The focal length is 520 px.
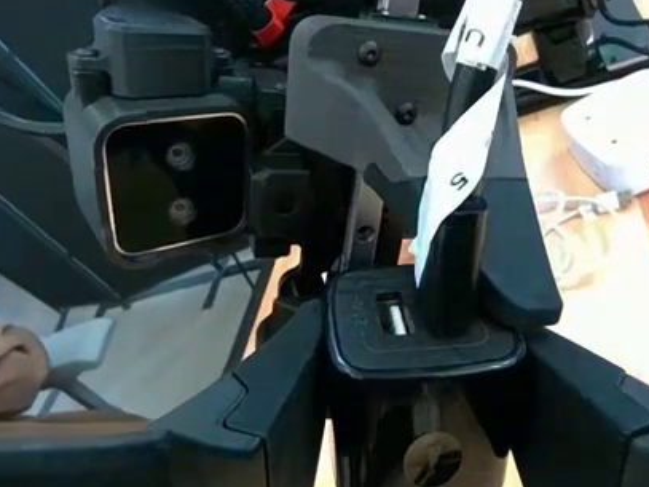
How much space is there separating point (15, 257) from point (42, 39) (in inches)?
44.44

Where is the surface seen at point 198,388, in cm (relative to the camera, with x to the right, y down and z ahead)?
(-43.9, 51.4, 188.3)

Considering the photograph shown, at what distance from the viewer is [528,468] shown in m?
0.083

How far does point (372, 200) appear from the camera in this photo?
0.159m

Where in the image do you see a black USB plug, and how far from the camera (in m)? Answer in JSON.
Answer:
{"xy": [455, 270], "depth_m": 0.083}

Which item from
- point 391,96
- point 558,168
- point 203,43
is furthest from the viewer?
point 558,168

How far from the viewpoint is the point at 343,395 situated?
8.3cm

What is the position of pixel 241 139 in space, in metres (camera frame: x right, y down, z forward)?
(-0.025, -0.032, 0.162)

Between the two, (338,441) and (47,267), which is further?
(47,267)

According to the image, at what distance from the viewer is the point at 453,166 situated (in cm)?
8.4

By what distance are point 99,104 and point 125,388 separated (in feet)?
7.164

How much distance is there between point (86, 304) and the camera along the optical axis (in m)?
2.599

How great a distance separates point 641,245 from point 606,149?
0.085m

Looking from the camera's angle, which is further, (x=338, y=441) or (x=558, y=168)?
(x=558, y=168)

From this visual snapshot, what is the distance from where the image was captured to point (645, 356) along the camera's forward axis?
323 millimetres

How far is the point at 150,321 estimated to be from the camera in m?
2.361

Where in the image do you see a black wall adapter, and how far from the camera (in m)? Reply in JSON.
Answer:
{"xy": [423, 398], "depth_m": 0.080}

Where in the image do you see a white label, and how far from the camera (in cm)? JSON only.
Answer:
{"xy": [460, 134], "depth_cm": 8.5}

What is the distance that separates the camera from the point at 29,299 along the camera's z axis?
2.872 meters

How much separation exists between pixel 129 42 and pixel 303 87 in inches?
2.15
